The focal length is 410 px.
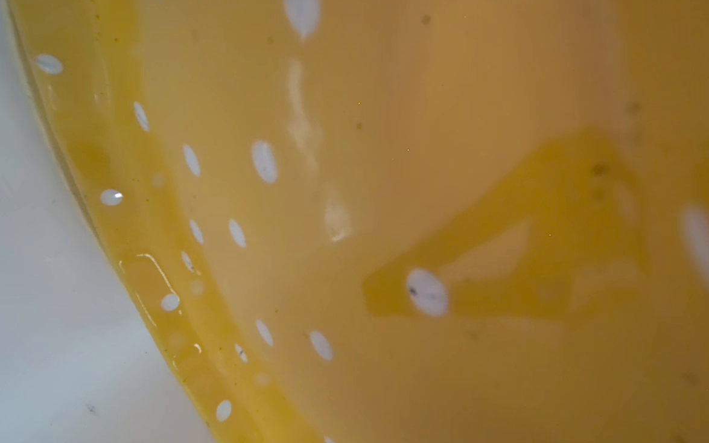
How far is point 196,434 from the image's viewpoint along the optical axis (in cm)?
17.0

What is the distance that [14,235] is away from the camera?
5.66 inches

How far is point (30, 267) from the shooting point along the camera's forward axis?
0.491 feet

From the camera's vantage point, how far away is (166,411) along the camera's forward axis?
6.93 inches
